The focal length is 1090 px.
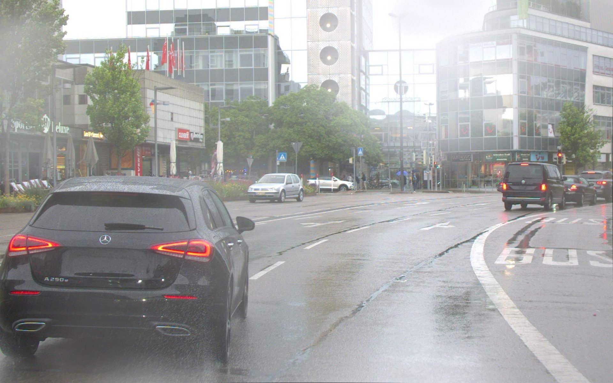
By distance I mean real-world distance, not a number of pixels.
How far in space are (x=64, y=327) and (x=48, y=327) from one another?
0.37 feet

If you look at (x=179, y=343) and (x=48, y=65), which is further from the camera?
(x=48, y=65)

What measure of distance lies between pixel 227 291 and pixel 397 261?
38.3 feet

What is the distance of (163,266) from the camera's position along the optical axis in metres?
7.55

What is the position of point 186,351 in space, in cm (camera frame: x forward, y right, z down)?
(751, -81, 112)

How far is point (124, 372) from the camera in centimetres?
785

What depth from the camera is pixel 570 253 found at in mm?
21496

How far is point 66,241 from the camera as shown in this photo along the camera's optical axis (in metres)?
7.53

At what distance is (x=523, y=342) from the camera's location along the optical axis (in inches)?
400

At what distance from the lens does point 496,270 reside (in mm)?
17881

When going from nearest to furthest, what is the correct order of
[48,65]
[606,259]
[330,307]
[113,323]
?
1. [113,323]
2. [330,307]
3. [606,259]
4. [48,65]

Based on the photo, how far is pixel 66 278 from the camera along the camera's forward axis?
750 cm

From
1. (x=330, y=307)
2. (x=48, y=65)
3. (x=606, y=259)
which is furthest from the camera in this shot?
(x=48, y=65)

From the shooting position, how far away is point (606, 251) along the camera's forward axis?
22.6 m

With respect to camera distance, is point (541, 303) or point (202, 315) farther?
point (541, 303)

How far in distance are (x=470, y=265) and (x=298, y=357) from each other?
378 inches

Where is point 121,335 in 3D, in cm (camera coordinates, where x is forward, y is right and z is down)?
(747, -125, 100)

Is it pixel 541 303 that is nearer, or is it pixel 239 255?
pixel 239 255

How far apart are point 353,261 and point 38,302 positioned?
11519mm

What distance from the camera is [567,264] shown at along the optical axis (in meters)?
18.8

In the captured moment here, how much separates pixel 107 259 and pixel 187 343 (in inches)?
31.4

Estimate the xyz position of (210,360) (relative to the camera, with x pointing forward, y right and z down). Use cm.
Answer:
(735, -63, 115)

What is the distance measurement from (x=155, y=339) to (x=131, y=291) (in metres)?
0.37
